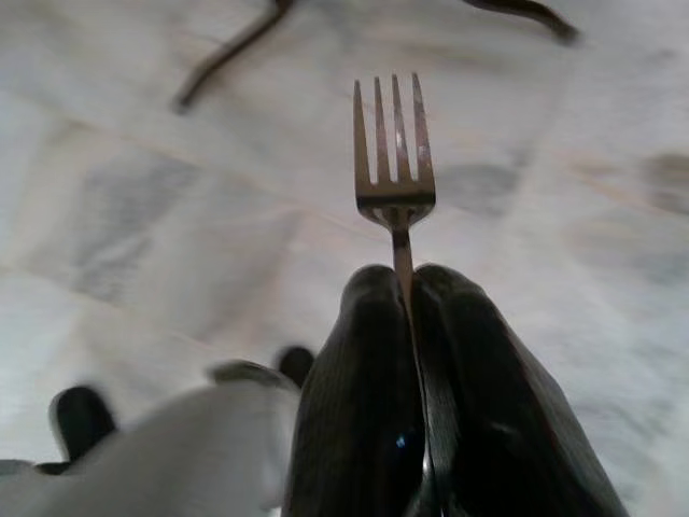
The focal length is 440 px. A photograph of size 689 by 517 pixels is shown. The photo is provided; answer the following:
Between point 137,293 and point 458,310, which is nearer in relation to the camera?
point 458,310

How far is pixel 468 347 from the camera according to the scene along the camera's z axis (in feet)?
0.209

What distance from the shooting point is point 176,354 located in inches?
25.71

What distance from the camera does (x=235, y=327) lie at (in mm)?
657

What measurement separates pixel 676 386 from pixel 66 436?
0.848m

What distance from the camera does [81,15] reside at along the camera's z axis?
838 mm

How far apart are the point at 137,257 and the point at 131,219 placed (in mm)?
73

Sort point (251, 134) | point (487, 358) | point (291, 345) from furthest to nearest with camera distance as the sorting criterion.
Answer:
point (251, 134) > point (291, 345) > point (487, 358)

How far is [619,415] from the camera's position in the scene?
612mm

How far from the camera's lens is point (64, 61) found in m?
0.826

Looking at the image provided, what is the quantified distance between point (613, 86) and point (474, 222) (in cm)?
40.7

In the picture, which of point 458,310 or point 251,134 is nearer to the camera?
point 458,310

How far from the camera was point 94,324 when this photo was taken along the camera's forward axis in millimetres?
666

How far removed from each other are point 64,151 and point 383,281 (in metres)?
0.898

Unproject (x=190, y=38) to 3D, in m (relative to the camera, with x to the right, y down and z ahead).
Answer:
(-0.291, -0.404, 0.817)

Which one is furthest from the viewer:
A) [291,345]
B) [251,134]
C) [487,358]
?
[251,134]

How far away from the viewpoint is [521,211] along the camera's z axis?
69.3cm

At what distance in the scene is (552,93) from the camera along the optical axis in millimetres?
783

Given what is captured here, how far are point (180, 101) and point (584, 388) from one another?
0.822 metres

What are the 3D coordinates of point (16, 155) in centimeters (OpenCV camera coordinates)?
(-60.0, -17.5, 79.1)

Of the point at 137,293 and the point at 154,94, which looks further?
the point at 154,94

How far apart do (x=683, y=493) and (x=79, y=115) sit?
3.752ft

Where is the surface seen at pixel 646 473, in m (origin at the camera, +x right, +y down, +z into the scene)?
(0.422, 0.310, 0.595)
